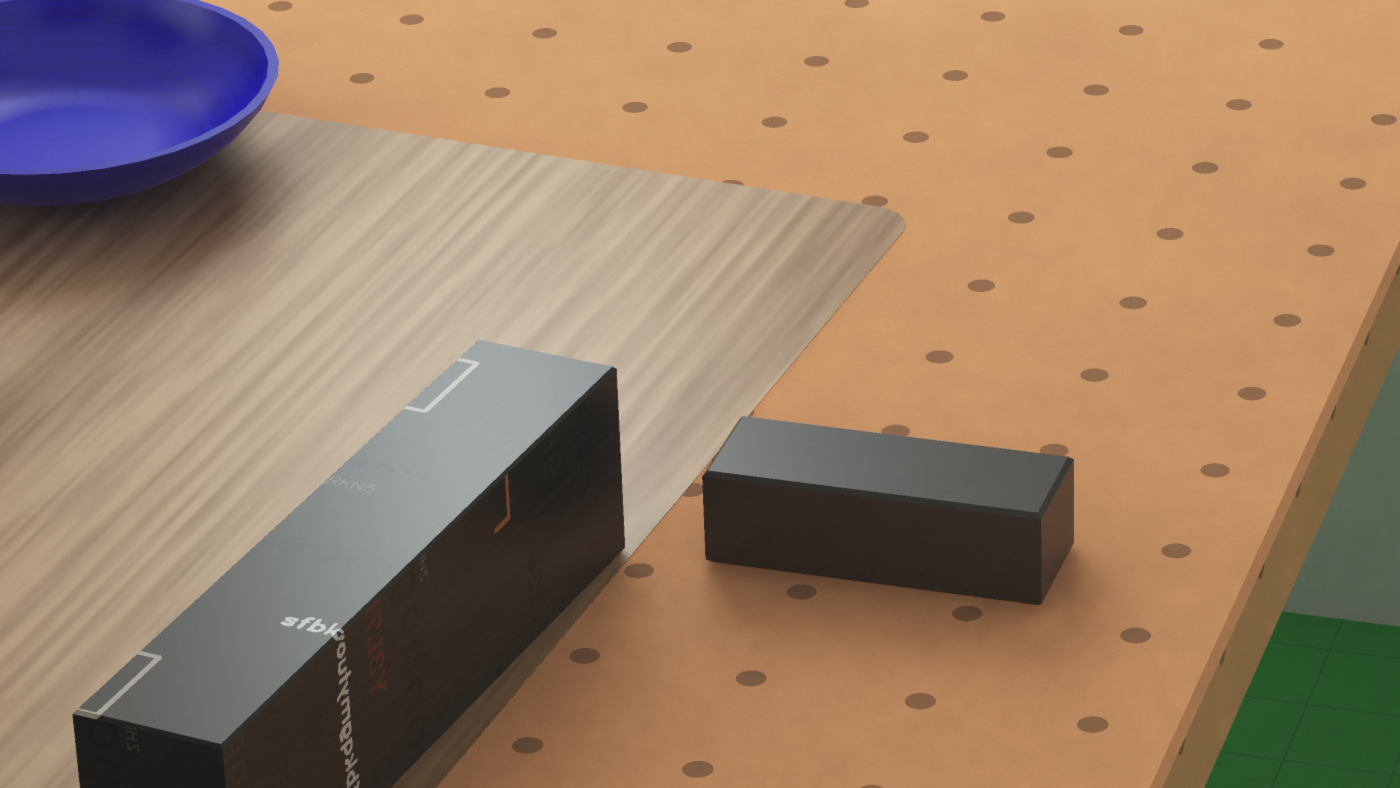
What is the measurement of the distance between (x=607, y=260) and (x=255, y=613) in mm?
280

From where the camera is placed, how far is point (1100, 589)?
1.36 m

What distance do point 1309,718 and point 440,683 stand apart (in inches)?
62.51

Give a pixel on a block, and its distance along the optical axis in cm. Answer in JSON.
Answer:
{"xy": [889, 509], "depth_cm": 135.8}

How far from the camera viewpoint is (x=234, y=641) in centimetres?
125.7

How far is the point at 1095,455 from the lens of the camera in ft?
4.67

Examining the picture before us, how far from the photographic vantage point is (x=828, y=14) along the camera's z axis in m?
1.66

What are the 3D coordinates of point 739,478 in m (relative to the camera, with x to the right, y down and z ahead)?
(0.009, 0.020, 1.367)

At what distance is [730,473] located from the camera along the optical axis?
1368 millimetres

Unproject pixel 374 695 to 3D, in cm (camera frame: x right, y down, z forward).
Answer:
(-7.3, 6.7, 127.9)

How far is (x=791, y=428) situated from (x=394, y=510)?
0.12 meters

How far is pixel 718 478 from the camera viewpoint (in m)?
1.37

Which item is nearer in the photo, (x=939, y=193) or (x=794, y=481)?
(x=794, y=481)

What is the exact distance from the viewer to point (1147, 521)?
54.80 inches

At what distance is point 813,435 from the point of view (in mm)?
1383

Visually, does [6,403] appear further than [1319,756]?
No

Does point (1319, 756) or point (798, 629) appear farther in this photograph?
point (1319, 756)

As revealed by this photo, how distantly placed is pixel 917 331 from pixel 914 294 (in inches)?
0.82
